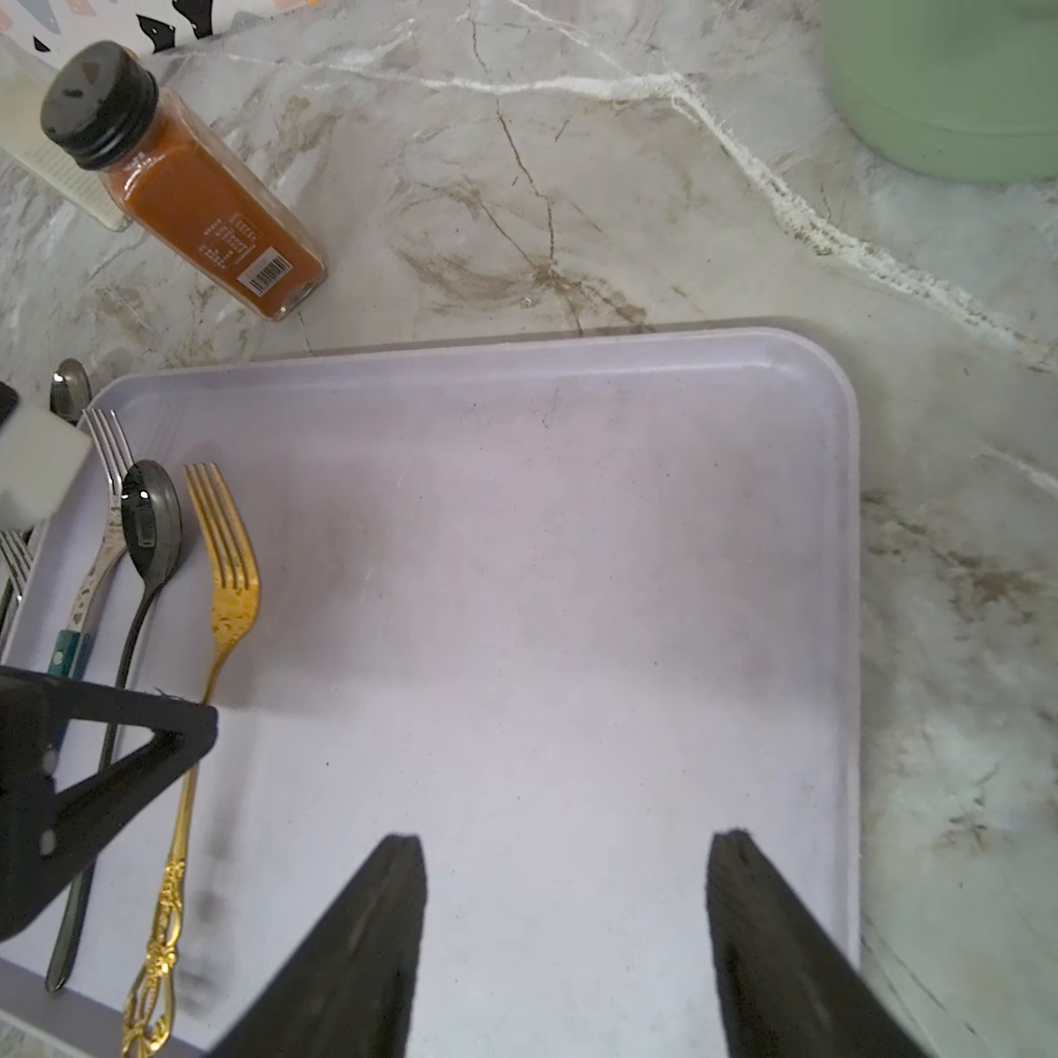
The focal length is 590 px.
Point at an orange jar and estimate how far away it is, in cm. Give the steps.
Pixel: (124, 126)
Opposite edges: (142, 224), (222, 142)
Size in pixels = sqrt((222 - 142)^2 + (224 - 142)^2) = 115 px
Physical size: about 4.6 cm
Depth = focal length * physical size / size in pixels = 590 * 4.6 / 115 = 23.6 cm
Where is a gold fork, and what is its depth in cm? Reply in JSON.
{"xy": [148, 1016], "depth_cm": 22.5}
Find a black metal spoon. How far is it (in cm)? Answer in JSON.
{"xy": [148, 490], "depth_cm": 27.1}
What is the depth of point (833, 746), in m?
0.18
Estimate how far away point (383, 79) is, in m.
0.33
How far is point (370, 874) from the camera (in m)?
0.08
